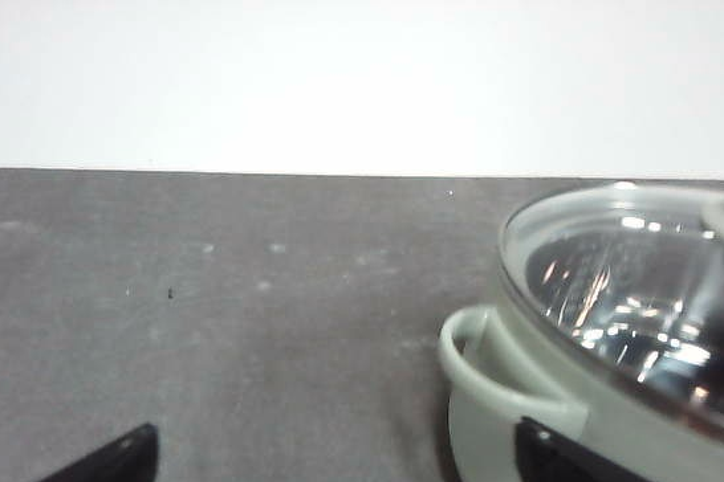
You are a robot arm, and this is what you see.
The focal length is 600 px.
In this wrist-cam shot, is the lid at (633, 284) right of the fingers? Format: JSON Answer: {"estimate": true}
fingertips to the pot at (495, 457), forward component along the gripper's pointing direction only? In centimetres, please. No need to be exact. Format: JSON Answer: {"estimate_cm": 12}
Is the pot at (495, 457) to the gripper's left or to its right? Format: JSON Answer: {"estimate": "right"}
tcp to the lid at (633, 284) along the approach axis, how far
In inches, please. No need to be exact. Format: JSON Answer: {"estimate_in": 10}
